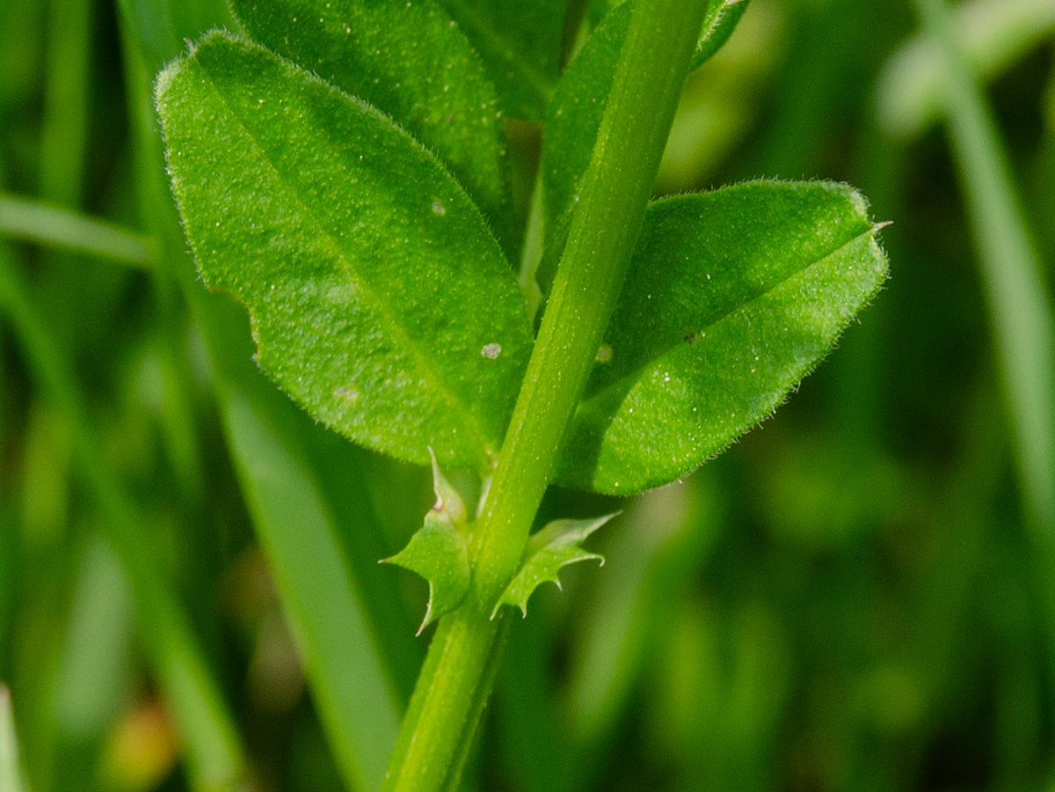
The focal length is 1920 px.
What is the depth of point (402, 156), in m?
0.080
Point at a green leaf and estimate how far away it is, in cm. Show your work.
Position in the image: (344, 255)
Edge pixels: (189, 56), (496, 445)
Apparent size = √((496 - 189)² + (445 - 56)²) = 496 px
Actual size ≈ 2.1 cm
Depth = focal length · actual size / apparent size = 1920 · 2.1 / 496 = 8.1 cm
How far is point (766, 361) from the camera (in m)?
0.080
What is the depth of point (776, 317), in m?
0.080
